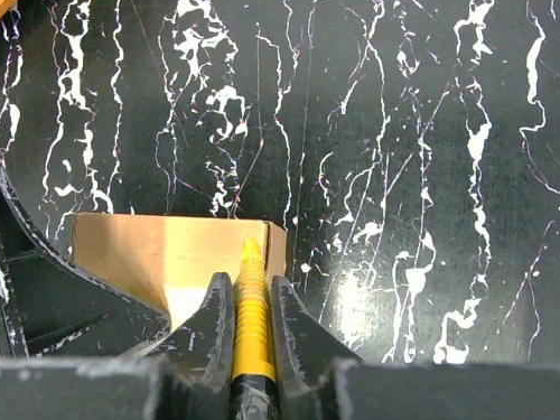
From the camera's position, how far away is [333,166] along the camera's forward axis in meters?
0.33

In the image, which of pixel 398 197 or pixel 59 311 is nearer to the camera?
pixel 59 311

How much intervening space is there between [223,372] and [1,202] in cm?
13.0

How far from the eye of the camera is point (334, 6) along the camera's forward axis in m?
0.35

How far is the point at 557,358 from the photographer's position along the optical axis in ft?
1.01

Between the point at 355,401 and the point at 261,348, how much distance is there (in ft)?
0.24

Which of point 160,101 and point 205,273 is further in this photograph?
point 160,101

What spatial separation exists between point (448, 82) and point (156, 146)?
0.23 m

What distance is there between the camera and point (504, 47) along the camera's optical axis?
0.33 metres

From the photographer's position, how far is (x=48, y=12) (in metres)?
0.37

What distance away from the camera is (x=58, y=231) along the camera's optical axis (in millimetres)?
348

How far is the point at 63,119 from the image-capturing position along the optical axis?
0.36 meters

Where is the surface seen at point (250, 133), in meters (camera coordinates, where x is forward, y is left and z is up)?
(0.342, 0.023, 0.058)

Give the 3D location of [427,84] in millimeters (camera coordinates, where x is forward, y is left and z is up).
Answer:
(334, -109, 93)

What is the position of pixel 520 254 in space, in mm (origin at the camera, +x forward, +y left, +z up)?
(316, -171, -32)

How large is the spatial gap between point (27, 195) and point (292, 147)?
222 mm

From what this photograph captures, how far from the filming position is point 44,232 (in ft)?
1.15

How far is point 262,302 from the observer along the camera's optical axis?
0.419 feet

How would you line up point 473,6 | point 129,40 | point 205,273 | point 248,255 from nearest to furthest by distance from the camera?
point 248,255 → point 205,273 → point 473,6 → point 129,40

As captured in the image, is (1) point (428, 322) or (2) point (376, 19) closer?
(1) point (428, 322)

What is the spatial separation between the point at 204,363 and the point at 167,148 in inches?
11.42

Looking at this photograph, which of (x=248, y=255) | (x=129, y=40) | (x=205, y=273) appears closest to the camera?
(x=248, y=255)

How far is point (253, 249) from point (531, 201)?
0.24m
